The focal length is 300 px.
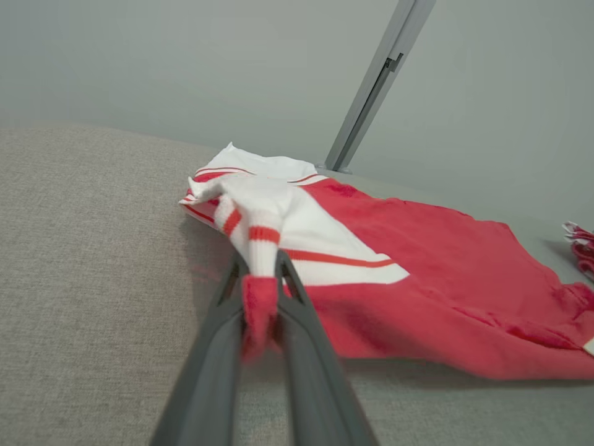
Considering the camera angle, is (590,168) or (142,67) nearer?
(142,67)

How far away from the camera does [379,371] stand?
8.09 inches

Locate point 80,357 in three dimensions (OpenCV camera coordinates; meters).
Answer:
(-0.112, 0.070, 0.148)

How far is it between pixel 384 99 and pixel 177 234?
1.900ft

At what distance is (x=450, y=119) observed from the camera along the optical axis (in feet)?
2.356

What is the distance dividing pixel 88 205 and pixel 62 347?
0.392 ft

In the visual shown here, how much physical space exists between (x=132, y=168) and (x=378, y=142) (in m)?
0.583

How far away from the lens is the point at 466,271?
30.4 centimetres

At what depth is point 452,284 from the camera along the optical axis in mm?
275

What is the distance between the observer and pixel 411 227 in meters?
0.338

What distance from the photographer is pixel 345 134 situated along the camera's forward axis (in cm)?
69.6

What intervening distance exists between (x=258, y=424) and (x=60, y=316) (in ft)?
0.405

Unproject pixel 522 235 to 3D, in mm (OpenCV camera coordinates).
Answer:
(333, 18, 482)

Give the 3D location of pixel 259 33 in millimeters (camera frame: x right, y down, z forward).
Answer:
(-65, -331, 518)

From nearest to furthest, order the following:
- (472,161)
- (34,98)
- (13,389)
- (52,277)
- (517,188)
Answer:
(13,389) < (52,277) < (34,98) < (472,161) < (517,188)

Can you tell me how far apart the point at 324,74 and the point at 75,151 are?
46.8 centimetres

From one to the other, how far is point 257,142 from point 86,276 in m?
0.524

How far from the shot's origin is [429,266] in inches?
11.27

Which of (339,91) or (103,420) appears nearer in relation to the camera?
(103,420)

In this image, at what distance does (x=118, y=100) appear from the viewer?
0.531m

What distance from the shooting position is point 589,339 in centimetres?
26.8

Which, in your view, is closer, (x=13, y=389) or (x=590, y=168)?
(x=13, y=389)

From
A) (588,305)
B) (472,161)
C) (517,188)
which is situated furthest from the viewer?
(517,188)
